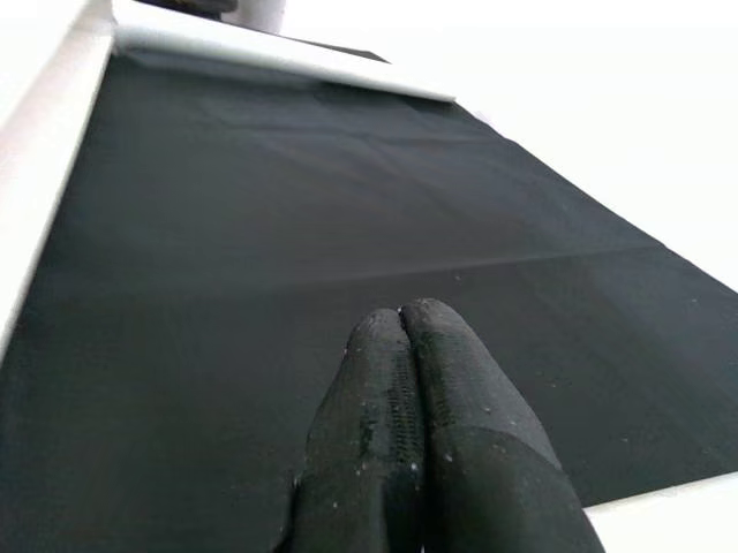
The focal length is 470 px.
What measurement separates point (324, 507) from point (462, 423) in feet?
0.065

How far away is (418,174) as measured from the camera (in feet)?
1.536

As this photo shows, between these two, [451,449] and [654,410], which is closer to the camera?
[451,449]

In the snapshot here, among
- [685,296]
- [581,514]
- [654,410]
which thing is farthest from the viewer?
[685,296]

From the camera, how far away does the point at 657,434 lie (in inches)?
10.41

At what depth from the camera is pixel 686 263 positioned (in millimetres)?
469

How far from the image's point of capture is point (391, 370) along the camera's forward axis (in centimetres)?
6.9

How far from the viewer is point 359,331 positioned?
8.9 centimetres

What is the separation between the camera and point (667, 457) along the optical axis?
25.2cm

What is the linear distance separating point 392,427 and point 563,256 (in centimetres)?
38.8

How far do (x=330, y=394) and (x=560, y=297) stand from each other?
314 mm

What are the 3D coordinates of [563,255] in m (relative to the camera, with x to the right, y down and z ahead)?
(0.167, -0.017, 0.412)

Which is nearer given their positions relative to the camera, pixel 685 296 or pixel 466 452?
pixel 466 452

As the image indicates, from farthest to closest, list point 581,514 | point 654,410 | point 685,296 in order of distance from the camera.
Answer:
point 685,296
point 654,410
point 581,514

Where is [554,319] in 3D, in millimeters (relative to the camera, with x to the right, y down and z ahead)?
(126, 31, 326)

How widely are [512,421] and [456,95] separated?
2.323 ft

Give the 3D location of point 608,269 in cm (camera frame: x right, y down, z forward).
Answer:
(20.9, -0.5, 41.6)

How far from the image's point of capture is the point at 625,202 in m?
0.543

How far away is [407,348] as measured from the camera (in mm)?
76

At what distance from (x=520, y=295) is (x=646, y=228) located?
26.4 centimetres

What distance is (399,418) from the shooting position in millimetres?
62

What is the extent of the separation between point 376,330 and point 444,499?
32mm

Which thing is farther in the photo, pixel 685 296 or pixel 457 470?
pixel 685 296
